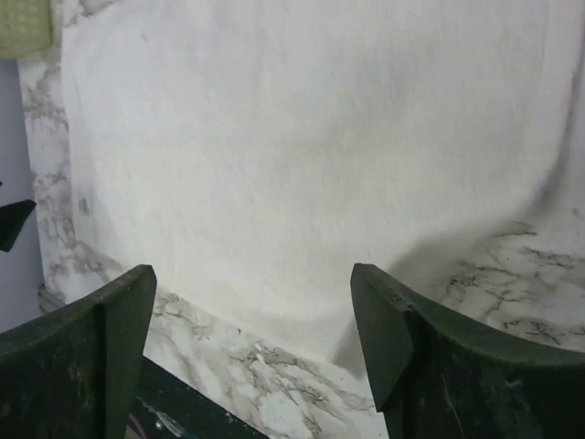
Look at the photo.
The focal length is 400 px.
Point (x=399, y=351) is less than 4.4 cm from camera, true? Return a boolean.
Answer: False
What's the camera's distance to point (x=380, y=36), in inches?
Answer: 8.8 in.
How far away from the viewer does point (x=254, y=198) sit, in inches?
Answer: 12.4 in.
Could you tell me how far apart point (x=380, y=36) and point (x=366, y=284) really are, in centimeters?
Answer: 15.8 cm.
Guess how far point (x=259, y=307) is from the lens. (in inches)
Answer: 13.0 in.
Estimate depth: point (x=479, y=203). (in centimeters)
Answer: 20.3 cm.
